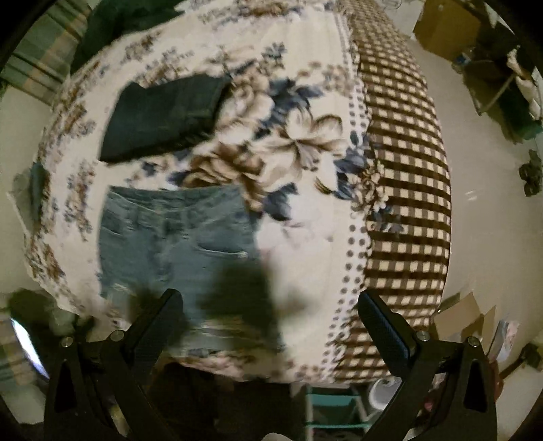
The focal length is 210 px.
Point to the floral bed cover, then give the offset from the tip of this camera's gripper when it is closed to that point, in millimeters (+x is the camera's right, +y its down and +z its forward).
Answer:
[305, 112], offset (57, -221, 157)

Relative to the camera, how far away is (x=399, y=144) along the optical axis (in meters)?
0.255

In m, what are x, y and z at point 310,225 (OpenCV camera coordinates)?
(0.056, -0.006, 0.283)

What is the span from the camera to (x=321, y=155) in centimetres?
28.1

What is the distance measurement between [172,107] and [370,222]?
14.86 inches

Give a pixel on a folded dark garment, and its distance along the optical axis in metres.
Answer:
(163, 119), 0.298 metres

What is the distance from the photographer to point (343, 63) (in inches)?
10.77

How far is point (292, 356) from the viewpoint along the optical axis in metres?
0.290

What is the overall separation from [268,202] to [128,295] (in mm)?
356

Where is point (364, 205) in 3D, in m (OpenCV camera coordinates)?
(0.133, -0.035, 0.268)

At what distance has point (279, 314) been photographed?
0.293 meters

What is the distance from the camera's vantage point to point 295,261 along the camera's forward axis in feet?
0.939

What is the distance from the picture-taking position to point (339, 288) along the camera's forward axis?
0.274 metres

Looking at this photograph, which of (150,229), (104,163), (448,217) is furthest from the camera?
(104,163)

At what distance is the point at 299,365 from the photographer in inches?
11.30

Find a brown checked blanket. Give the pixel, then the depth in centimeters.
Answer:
(407, 190), 25.3 centimeters

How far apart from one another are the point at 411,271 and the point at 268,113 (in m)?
0.329

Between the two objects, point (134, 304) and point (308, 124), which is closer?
point (308, 124)

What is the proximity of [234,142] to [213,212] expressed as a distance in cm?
11.8

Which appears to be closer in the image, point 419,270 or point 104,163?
point 419,270
